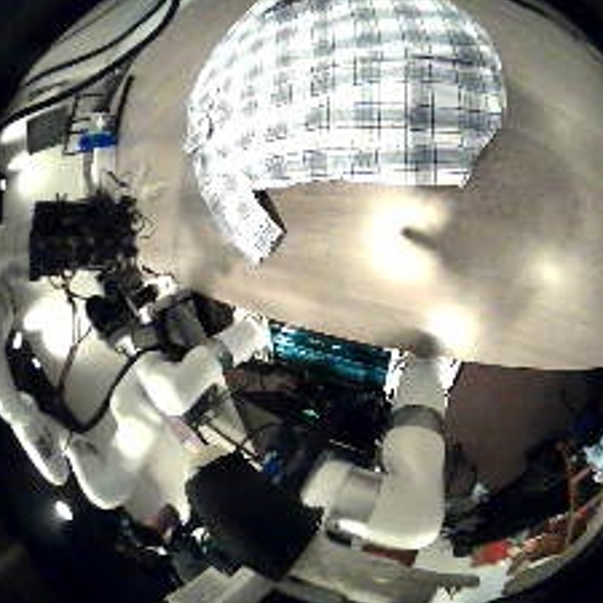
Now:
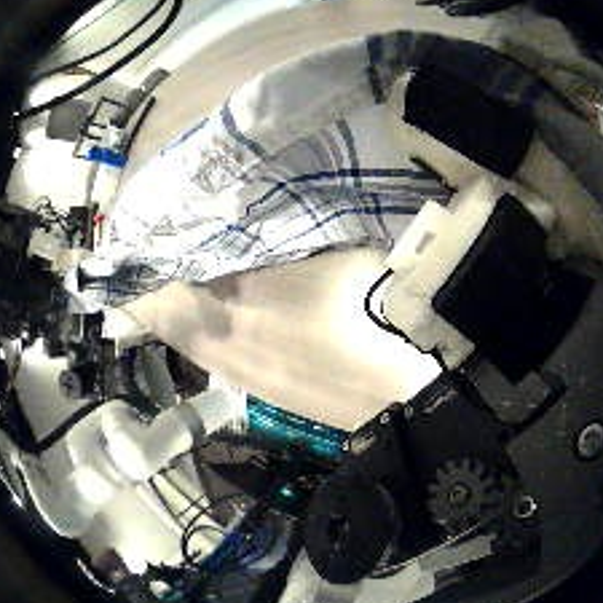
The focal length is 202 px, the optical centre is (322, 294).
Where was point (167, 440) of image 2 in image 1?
[199, 375]
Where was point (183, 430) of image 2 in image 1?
[213, 363]
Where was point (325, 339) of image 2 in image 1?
[329, 250]
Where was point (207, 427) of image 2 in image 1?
[235, 357]
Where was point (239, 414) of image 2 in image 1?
[264, 343]
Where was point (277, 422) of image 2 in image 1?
[300, 346]
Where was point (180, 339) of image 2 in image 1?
[202, 280]
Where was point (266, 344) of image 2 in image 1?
[277, 265]
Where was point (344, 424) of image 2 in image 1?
[355, 334]
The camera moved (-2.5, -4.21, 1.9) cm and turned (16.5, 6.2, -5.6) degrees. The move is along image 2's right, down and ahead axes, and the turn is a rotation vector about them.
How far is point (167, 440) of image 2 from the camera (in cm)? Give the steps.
Match in image 1: (199, 375)
Lens distortion: too large to triangulate
Depth by eye ≈ 27.2 cm
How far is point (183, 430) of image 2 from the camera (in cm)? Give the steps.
Match in image 1: (213, 363)
Lens distortion: too large to triangulate
Depth by eye ≈ 31.2 cm
